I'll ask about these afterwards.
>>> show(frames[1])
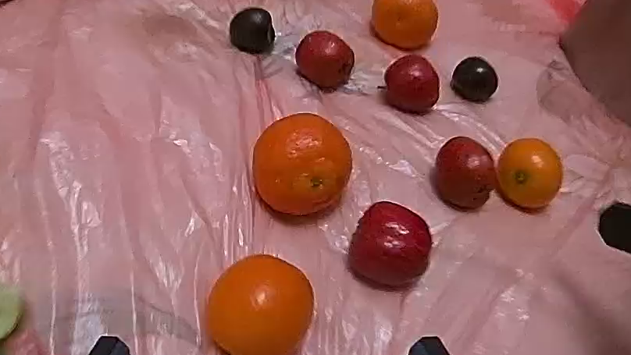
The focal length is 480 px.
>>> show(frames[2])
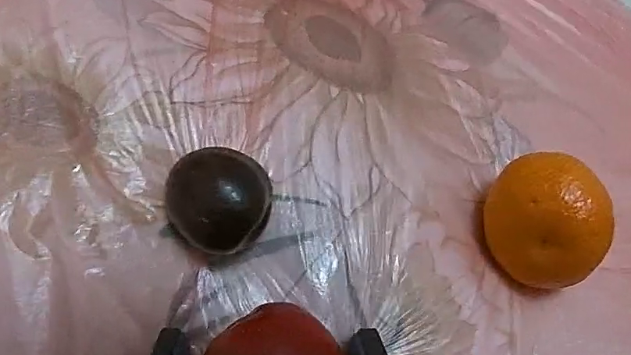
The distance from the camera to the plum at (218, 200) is 0.107 m.
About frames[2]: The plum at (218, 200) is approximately 0.026 m in width.
